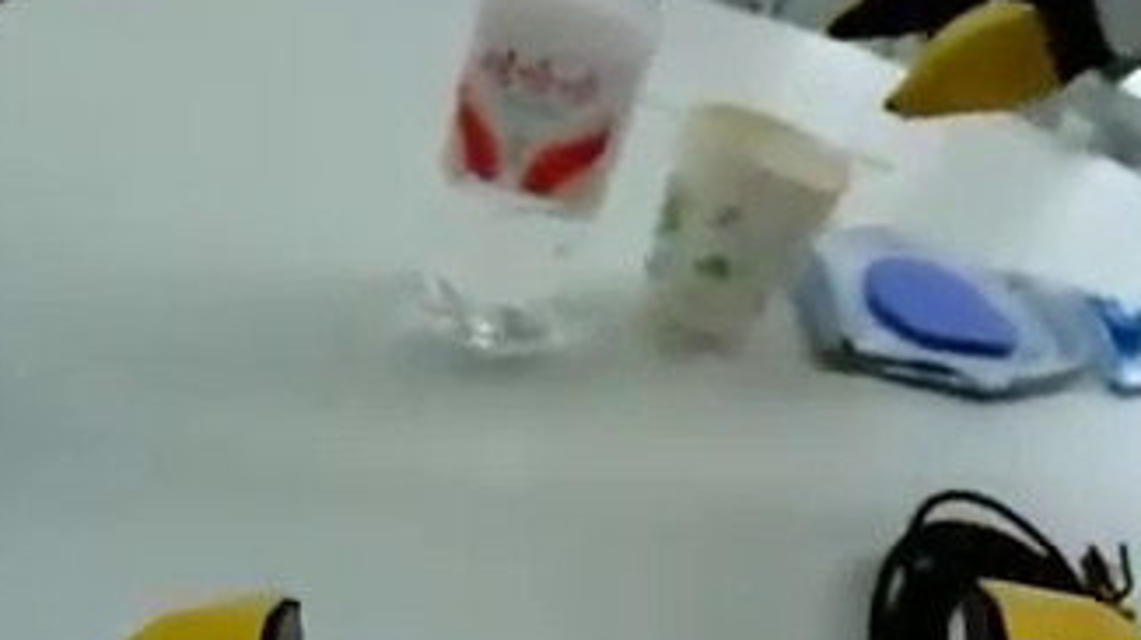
* **max dimension of the pale paper cup at <757, 187> (inches):** 3.8
* **the blue disc at <929, 302> z-depth (inches):** 14.8
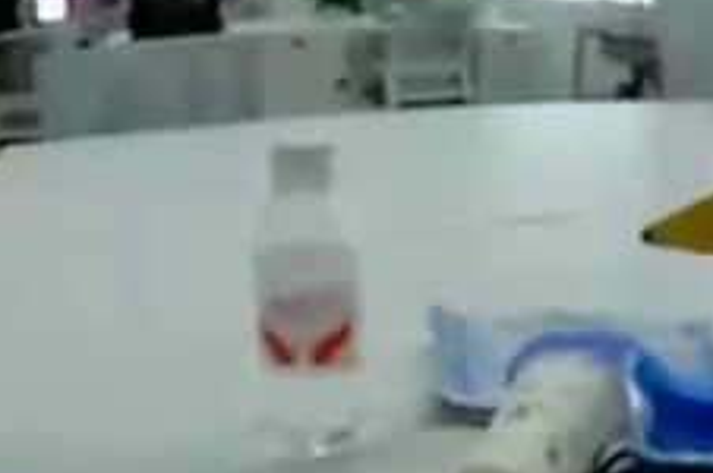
* **the bottle at <307, 266> z-depth (inches):** 12.6
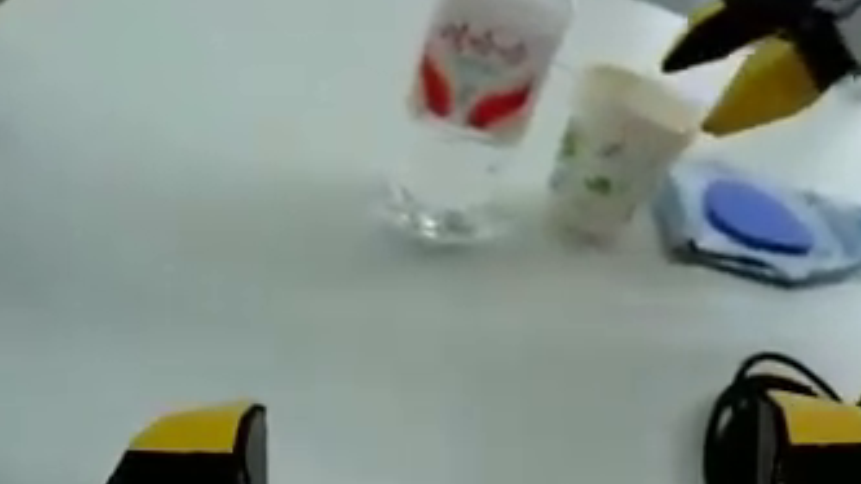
* **the bottle at <500, 22> z-depth (inches):** 7.9
